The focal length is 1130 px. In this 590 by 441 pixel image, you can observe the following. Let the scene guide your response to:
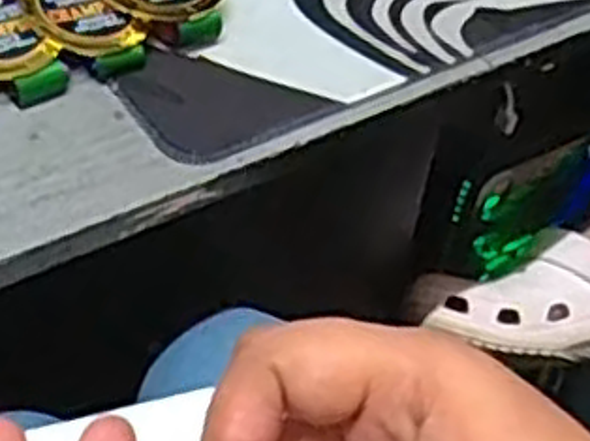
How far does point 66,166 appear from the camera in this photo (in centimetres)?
49.7

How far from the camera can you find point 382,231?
79.3 cm

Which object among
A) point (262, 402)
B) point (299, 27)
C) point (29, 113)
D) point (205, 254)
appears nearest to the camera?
point (262, 402)

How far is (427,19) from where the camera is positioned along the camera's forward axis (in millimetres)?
592

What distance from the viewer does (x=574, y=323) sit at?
786mm

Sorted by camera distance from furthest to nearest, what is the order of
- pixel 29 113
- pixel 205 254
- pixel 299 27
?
pixel 205 254 > pixel 299 27 > pixel 29 113

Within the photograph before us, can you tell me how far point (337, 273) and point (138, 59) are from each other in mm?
301

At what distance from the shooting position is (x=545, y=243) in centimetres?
80.8

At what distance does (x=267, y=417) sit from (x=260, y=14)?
36.1 centimetres

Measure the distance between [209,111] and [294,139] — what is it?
0.141ft

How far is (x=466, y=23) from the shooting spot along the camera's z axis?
587mm

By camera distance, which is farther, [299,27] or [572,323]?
[572,323]

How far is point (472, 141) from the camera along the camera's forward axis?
2.527ft

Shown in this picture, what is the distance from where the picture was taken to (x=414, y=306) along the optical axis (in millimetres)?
773

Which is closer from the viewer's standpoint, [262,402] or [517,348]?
[262,402]

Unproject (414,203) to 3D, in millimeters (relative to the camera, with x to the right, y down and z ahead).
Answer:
(82, -12, 788)

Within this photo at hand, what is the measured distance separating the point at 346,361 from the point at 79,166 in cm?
27.3

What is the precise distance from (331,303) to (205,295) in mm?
89

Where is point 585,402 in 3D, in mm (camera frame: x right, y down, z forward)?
(280, 175, 1136)

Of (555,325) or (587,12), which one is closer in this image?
(587,12)

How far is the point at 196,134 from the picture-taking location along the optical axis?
0.515 meters

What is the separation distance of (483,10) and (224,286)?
28.3 centimetres

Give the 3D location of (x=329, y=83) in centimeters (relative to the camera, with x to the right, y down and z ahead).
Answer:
(1.7, -6.7, 54.7)
